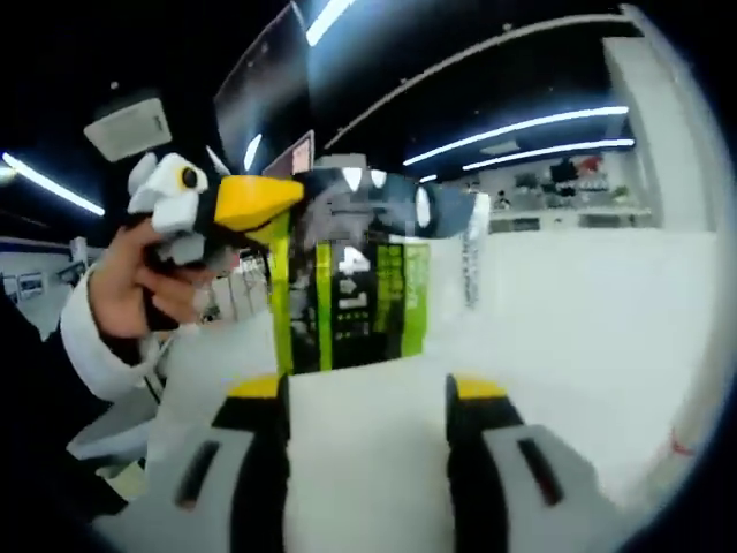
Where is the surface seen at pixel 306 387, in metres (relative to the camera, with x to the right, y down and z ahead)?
(-0.055, 0.104, 0.197)

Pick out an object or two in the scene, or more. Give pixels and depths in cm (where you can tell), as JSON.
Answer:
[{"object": "white bench", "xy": [553, 312], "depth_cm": 21.0}, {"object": "white sleeve", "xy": [98, 346]}]

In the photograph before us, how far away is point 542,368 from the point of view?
0.459 ft

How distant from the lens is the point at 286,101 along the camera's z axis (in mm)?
534

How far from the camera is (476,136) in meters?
3.992

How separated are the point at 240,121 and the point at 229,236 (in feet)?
2.769

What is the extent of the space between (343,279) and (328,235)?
25 mm

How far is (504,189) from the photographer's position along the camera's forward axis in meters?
4.325

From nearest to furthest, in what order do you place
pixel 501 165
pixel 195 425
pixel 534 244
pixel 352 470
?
pixel 352 470
pixel 195 425
pixel 534 244
pixel 501 165

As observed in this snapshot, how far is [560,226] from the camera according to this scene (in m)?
1.640

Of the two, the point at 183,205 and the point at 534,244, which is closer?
the point at 183,205

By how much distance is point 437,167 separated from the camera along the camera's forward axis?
5083mm

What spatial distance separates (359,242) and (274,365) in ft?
0.641

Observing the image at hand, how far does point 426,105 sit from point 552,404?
4.184 meters

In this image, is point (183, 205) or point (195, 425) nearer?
point (183, 205)

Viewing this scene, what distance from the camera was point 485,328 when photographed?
0.755ft

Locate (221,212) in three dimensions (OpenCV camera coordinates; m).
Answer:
(-0.080, -0.033, 0.112)

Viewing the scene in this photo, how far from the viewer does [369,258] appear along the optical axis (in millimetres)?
135
